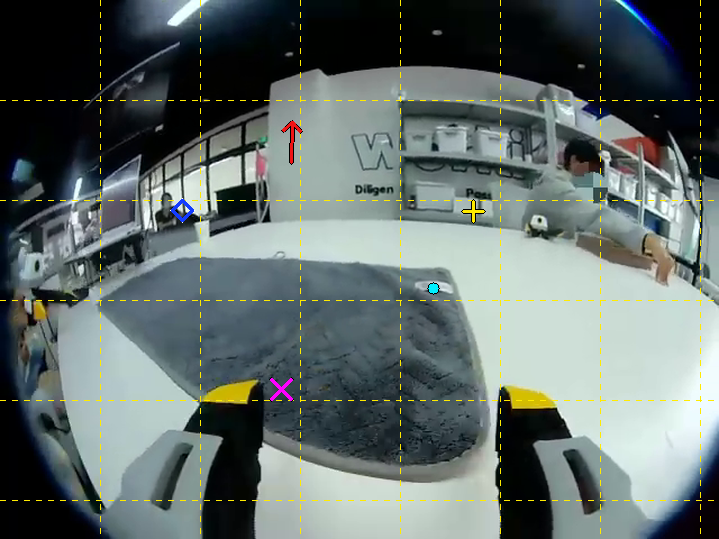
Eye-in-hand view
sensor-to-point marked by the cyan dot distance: 12 inches.
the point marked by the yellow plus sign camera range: 83 inches.
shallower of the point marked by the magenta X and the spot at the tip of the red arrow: The point marked by the magenta X.
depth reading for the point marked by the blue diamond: 154 inches.
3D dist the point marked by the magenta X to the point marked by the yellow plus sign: 92 inches.
